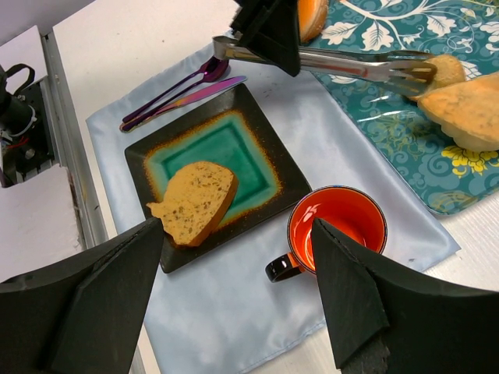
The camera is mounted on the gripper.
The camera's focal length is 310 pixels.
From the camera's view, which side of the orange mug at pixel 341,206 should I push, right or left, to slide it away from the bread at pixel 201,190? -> Left.
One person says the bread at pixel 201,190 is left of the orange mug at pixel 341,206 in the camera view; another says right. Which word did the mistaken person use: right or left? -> Right.
